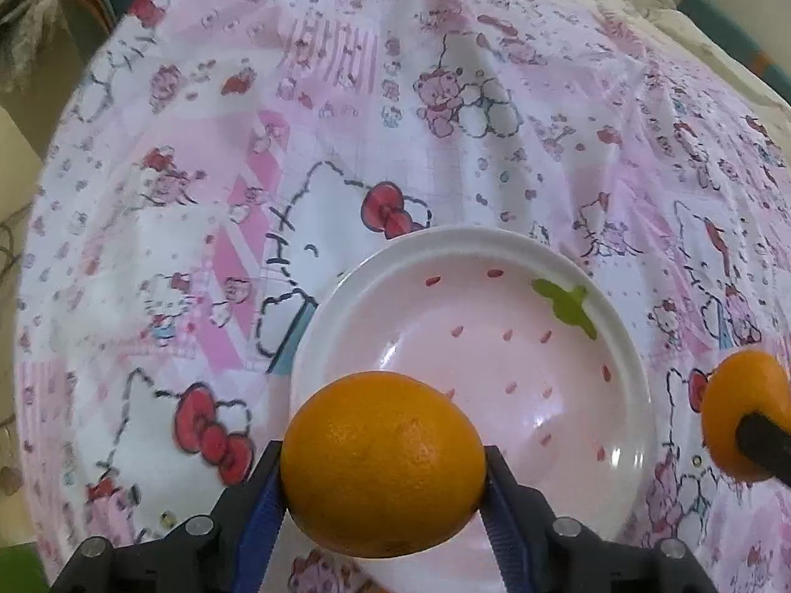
To grasp the round orange at 381,465, the gripper must open about 5.4cm.
Looking at the pink-spotted white plate at 485,316 and the round orange at 381,465, the one further back is the pink-spotted white plate.
